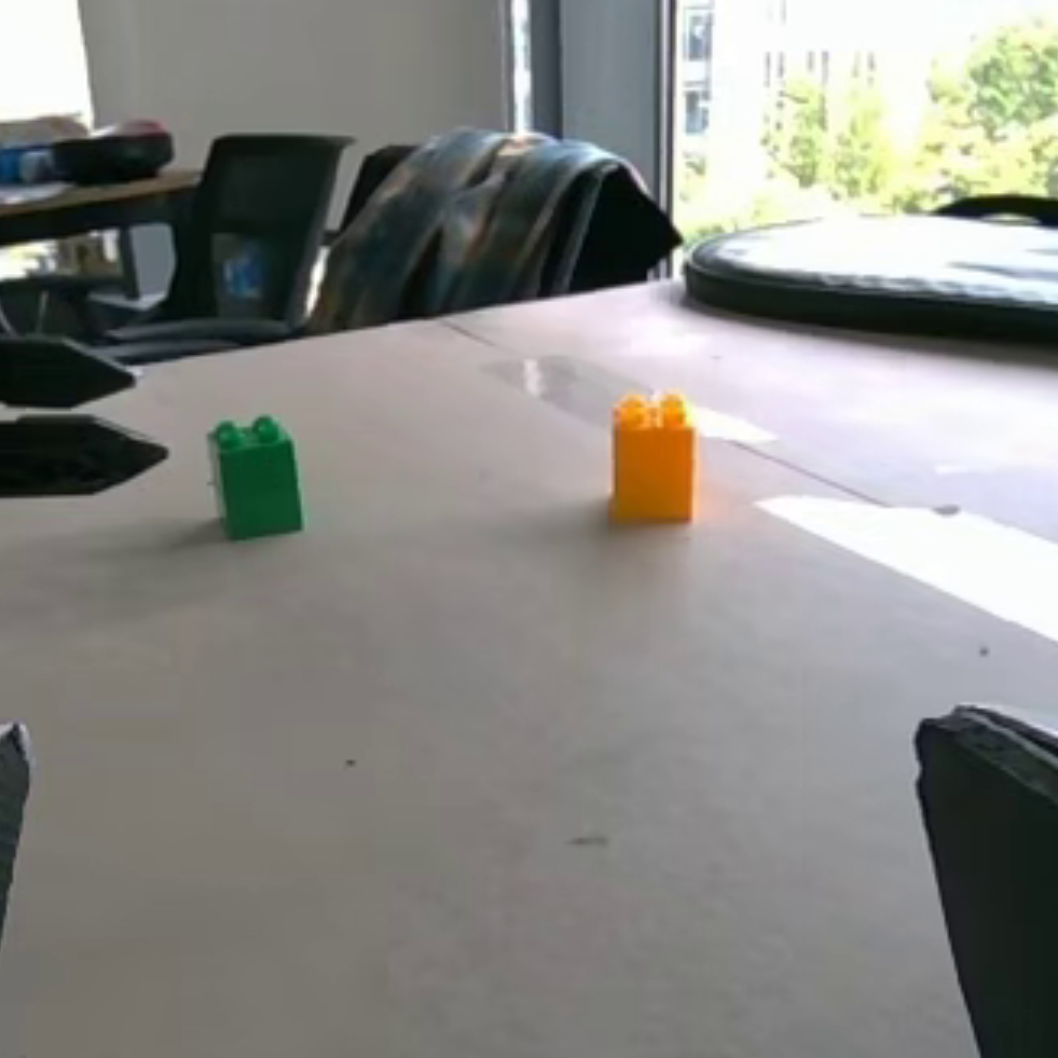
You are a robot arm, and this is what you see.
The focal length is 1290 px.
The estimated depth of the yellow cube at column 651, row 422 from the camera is 48.1 centimetres.
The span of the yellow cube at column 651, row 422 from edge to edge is 3.0 centimetres.
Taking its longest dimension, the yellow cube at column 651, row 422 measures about 4.7 centimetres.
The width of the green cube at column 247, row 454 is 3.3 centimetres.
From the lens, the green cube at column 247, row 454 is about 49.0 centimetres away.
